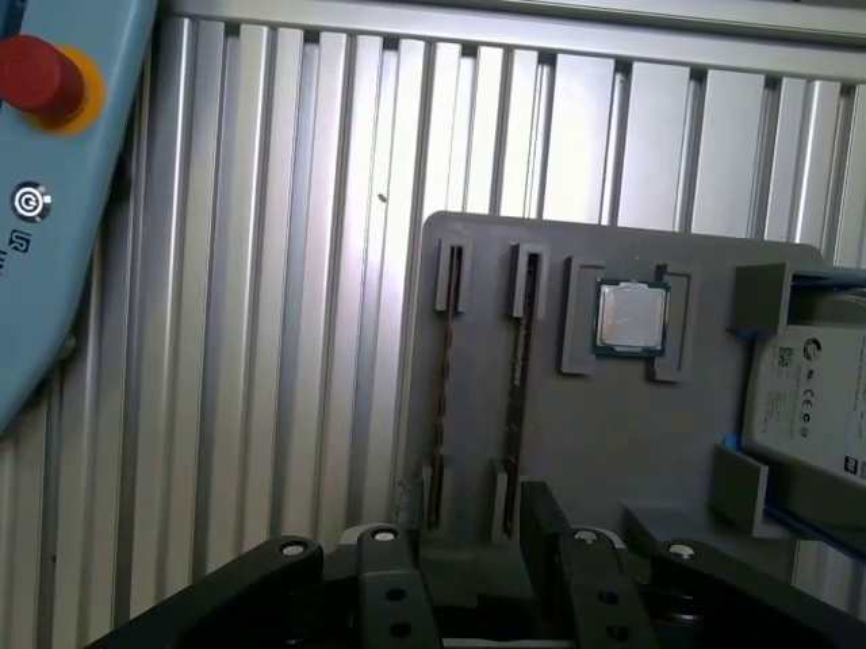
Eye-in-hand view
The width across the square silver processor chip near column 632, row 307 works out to 34 millimetres.
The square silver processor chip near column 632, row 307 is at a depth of 260 millimetres.
